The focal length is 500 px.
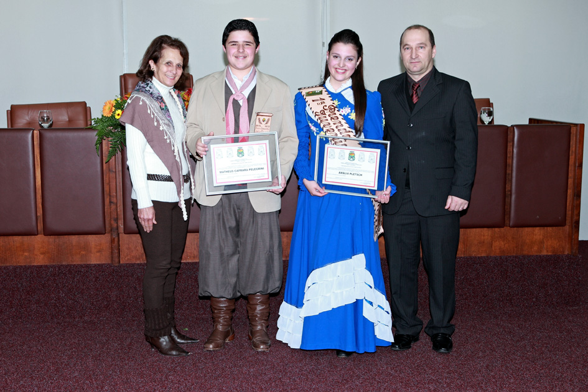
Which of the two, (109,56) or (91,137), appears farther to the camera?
(109,56)

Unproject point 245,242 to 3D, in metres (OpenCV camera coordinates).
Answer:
(-0.24, 0.23, 2.43)

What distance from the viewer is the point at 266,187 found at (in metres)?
2.29

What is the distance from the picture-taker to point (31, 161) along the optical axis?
2.96m

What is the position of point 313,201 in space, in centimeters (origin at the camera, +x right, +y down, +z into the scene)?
(9, 3, 240)

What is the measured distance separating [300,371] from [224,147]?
1076mm

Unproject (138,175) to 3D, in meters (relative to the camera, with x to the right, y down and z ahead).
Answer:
(-0.69, -0.09, 2.20)

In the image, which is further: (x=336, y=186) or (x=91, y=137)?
(x=91, y=137)

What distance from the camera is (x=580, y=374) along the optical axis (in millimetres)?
2260

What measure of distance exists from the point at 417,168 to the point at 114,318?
6.34 ft

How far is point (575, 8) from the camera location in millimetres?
5520

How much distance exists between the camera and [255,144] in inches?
88.7

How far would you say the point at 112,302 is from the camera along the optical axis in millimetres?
2990

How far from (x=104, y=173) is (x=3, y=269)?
2.69 feet

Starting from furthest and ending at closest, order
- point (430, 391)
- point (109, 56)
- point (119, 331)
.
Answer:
point (109, 56), point (119, 331), point (430, 391)

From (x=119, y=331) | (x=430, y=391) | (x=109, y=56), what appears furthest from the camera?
(x=109, y=56)

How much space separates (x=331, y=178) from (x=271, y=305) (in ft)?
3.53

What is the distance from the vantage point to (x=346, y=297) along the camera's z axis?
2348 millimetres

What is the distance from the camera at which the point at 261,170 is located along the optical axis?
7.45 feet

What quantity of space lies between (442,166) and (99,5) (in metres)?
4.63

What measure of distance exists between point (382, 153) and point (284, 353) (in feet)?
3.56

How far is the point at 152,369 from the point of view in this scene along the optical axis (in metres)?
2.29
